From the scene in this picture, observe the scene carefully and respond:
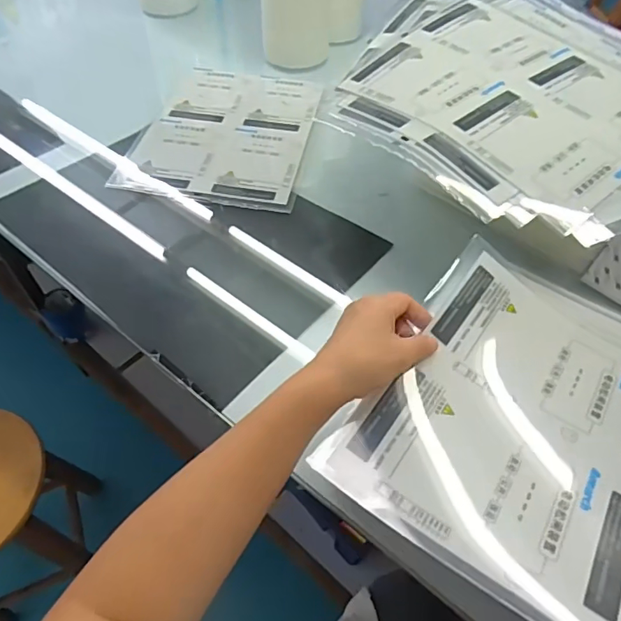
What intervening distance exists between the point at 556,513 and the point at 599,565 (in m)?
0.039

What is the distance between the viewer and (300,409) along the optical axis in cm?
35.8

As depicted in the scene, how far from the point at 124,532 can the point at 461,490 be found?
51.8 centimetres

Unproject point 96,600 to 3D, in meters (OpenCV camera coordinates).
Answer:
(-0.125, 0.170, 0.288)

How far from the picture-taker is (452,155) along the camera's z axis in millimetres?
539

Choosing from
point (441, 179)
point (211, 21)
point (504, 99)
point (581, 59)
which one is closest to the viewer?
point (441, 179)

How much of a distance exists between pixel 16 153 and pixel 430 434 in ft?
7.011

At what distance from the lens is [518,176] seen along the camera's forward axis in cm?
52.9

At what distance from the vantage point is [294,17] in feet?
3.228

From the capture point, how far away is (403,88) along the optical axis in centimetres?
62.5

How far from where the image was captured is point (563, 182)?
520mm

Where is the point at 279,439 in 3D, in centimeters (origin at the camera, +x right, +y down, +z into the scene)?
(-2.2, 9.2, 35.2)

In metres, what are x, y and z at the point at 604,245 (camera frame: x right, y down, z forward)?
(0.409, -0.090, 0.686)

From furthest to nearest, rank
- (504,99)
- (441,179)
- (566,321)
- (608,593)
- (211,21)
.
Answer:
(211,21) → (504,99) → (441,179) → (566,321) → (608,593)

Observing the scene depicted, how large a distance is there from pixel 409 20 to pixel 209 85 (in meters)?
0.413

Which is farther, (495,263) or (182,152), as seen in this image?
(182,152)

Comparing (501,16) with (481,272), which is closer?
(481,272)

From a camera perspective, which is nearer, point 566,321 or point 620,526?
point 620,526

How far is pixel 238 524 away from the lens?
33.6 cm

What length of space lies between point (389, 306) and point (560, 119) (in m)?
0.355

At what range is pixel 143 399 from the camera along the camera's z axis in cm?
129.4

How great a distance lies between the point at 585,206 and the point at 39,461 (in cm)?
91.0

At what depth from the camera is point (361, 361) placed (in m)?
0.373
